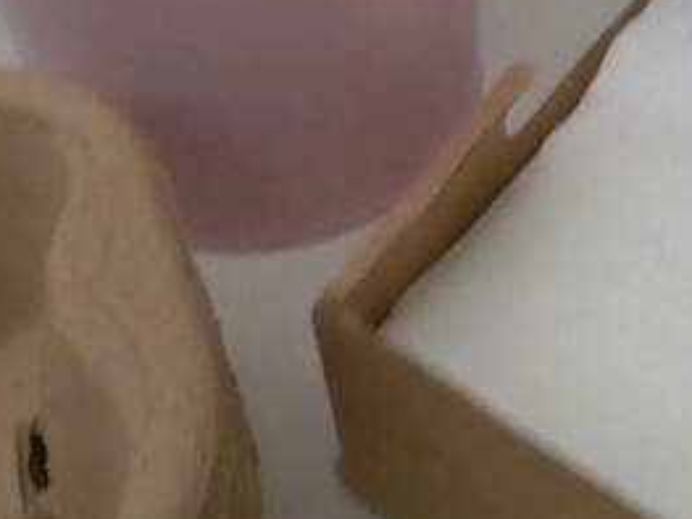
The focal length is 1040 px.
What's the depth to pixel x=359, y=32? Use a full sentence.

Pixel x=359, y=32 has a depth from the camera of 18.7cm.

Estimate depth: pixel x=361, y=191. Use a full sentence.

By my estimate, pixel x=361, y=191 is 21.5cm from the camera.

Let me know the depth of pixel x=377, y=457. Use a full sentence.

From the viewpoint of this photo, pixel x=377, y=457 is 16.0cm away.

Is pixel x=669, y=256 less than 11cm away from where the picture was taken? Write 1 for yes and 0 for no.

0

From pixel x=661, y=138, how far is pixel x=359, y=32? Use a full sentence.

Measured in 3D, the distance from pixel x=661, y=138 to pixel x=359, y=32 is 5.6cm.

